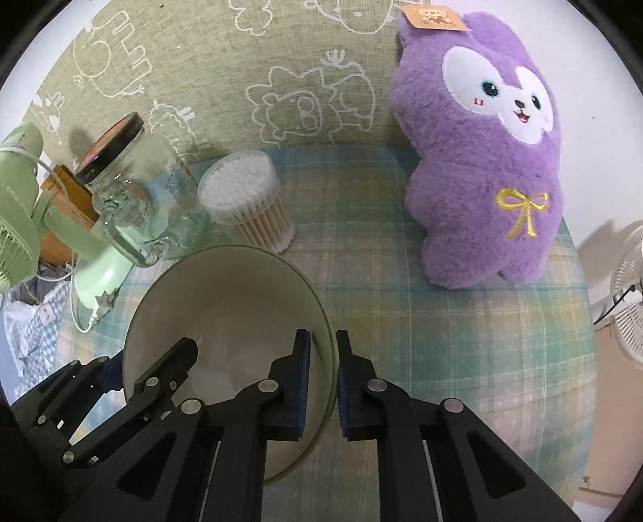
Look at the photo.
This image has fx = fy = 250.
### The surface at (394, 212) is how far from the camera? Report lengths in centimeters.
20.5 cm

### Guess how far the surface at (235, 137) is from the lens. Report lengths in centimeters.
24.1 cm

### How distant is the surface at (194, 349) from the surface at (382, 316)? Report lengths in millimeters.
130 mm

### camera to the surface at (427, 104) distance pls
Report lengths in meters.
0.111 m

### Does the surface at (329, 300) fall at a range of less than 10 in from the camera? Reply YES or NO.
YES

